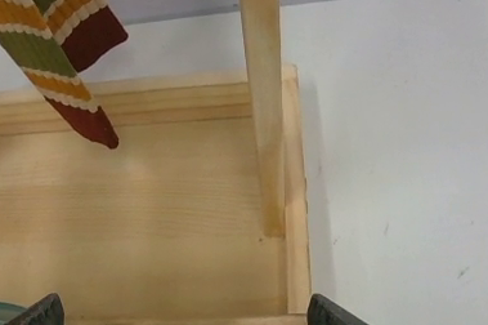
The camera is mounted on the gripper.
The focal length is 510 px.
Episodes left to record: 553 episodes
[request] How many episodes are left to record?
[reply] 553 episodes
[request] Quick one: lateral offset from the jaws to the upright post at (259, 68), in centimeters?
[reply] right 3.7
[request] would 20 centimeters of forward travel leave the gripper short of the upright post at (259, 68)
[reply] No.
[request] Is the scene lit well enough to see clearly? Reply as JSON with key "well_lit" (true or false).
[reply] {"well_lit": true}
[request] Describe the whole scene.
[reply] A pale wooden frame with a flat wooden base sits on a white surface, and a wooden post rises near its right side. Striped cloth in green, orange and dark red with wavy cream trim hangs at the upper left. Dark gripper tips show along the bottom edge, with a bit of something teal at the lower left.
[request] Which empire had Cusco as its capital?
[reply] The Inca Empire
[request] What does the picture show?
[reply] It shows a light wooden frame with a post on a white surface, with colorful striped cloth hanging over one corner.
